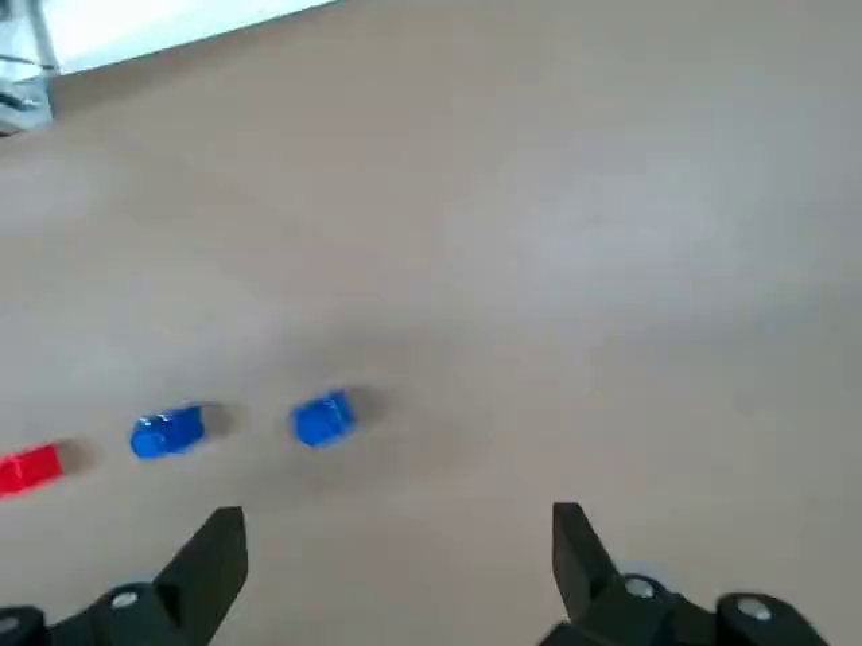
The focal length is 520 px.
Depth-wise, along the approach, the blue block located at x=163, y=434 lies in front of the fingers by 22.9 cm.
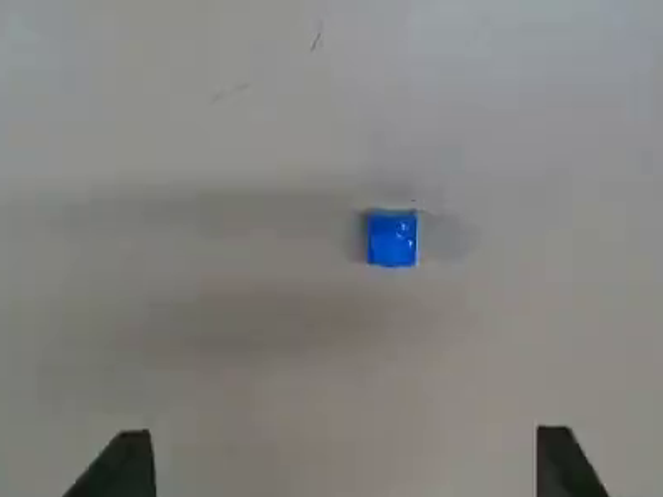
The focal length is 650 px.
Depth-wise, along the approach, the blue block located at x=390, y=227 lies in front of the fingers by 26.4 cm.
